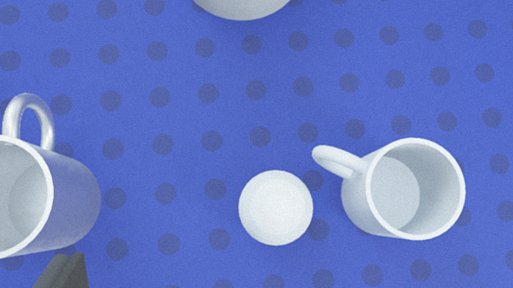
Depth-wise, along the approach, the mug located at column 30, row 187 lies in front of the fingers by 26.7 cm.
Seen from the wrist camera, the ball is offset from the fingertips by 1.5 cm left.
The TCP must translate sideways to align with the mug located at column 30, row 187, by 21.2 cm left.
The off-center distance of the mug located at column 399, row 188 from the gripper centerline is 8.6 cm right.
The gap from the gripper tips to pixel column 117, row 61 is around 36.7 cm.
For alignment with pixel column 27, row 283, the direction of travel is left.
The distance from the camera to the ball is 36.5 cm.
